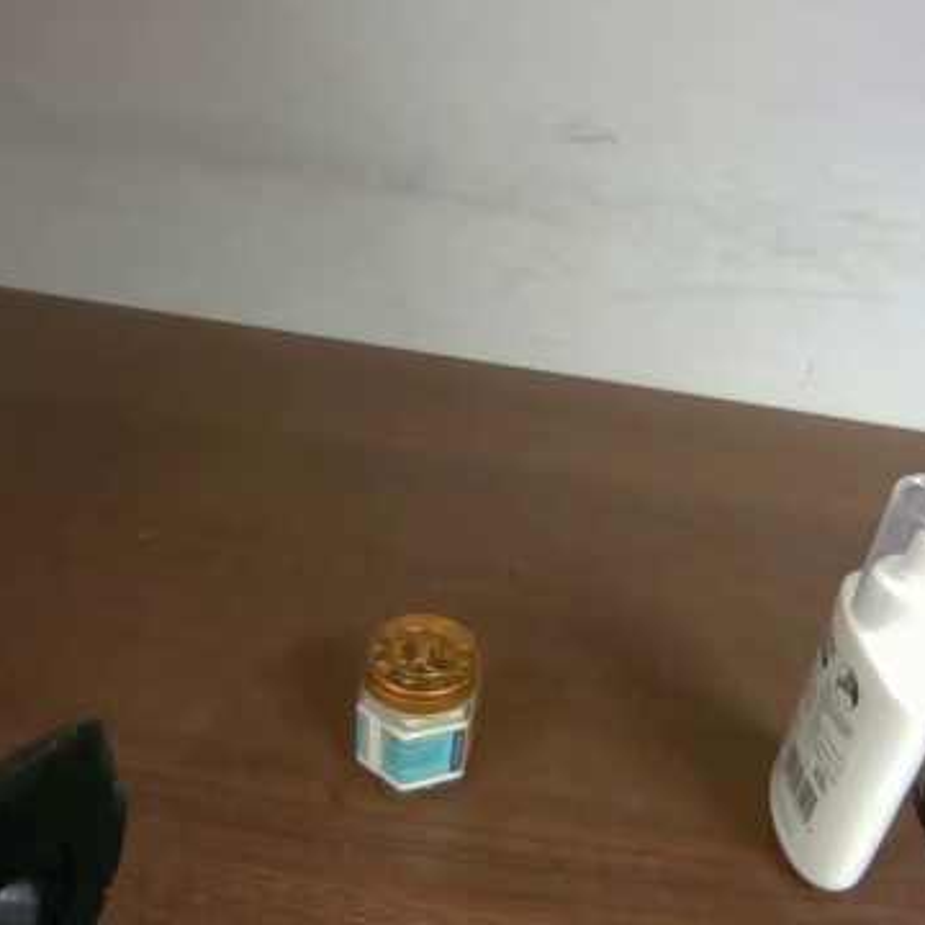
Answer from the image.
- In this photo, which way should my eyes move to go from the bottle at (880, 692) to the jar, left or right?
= left
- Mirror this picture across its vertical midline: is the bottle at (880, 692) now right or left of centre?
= left
